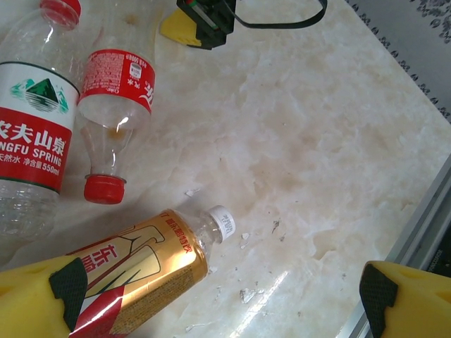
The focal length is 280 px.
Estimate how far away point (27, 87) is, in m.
0.201
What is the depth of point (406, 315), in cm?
7.3
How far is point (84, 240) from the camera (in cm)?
23.9
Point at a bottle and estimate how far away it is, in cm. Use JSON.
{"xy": [143, 267], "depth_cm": 18.7}
